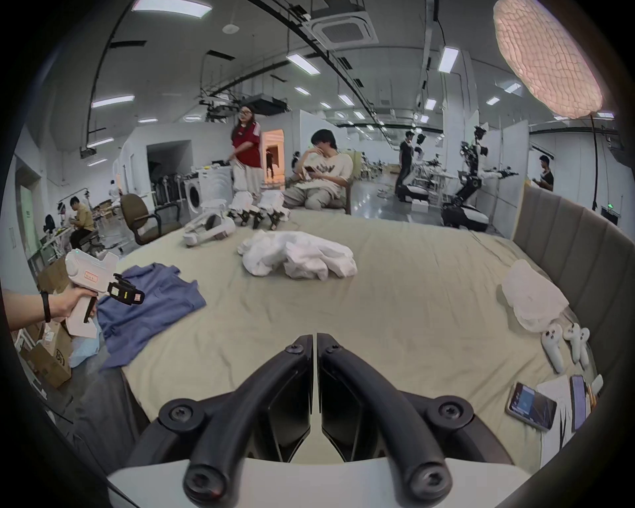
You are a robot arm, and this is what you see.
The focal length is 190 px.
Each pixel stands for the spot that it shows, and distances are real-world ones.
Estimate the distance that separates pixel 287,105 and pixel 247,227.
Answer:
766.7 cm
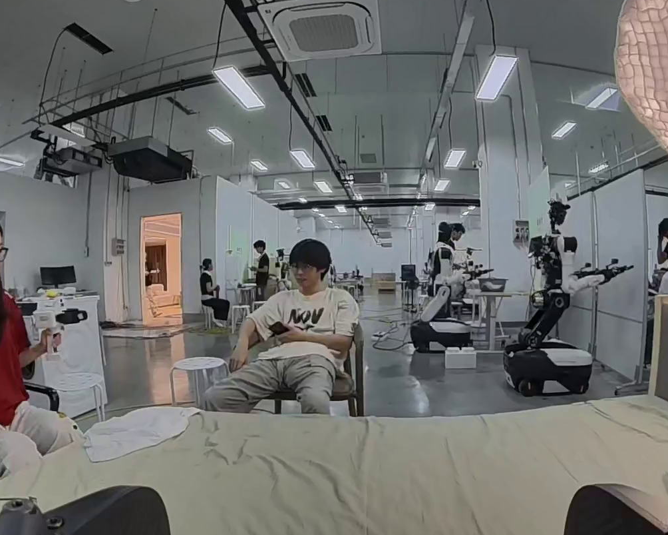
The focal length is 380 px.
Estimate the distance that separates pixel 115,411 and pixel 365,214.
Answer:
612.7 cm
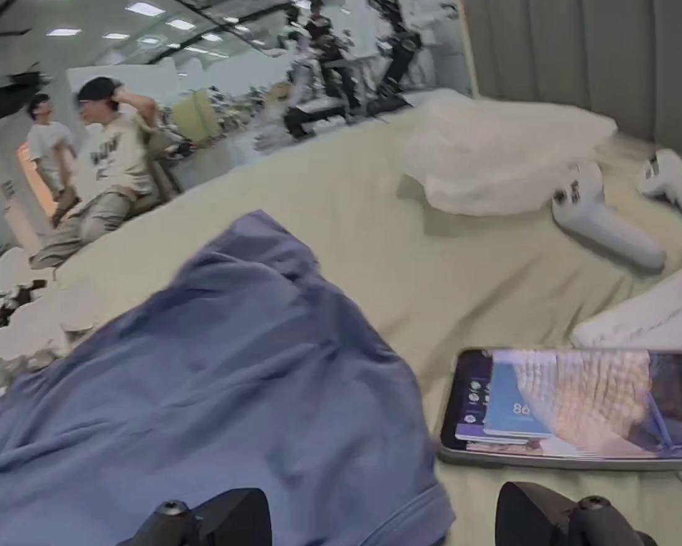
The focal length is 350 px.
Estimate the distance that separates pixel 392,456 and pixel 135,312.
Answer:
33.9 cm
